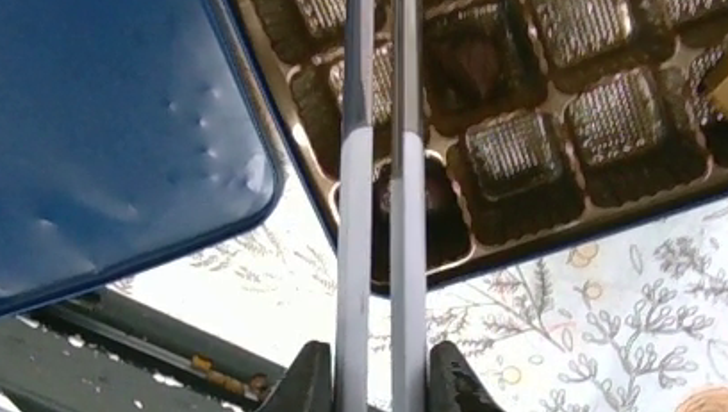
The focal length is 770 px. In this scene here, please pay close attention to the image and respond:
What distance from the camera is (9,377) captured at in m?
0.390

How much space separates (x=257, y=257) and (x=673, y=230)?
0.182m

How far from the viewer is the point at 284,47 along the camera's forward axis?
0.908 feet

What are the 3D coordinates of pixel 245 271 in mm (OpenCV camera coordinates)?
(-54, 31, 355)

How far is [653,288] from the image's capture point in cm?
33.1

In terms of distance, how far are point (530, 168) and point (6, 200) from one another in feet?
0.784

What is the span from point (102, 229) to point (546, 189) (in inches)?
7.97

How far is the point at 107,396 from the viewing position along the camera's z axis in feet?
1.265

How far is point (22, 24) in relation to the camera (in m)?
0.335

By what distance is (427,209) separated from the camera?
0.301 metres

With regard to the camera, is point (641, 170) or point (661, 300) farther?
point (661, 300)

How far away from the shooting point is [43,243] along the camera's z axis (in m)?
0.364

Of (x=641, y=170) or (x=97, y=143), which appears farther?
(x=97, y=143)

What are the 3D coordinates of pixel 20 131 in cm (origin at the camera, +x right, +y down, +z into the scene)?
(-15.2, -3.3, 34.9)

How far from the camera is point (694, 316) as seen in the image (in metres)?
0.332

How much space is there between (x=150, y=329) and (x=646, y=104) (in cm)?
24.6

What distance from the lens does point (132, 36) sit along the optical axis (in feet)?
1.082

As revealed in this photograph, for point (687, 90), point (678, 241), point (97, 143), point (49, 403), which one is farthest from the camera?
point (49, 403)

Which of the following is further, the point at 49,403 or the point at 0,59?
the point at 49,403

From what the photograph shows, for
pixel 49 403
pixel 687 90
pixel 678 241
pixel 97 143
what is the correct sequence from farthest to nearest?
pixel 49 403 > pixel 97 143 > pixel 678 241 > pixel 687 90

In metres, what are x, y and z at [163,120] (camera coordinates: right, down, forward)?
(-0.086, -0.036, 0.339)

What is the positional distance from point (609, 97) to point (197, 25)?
0.167 metres
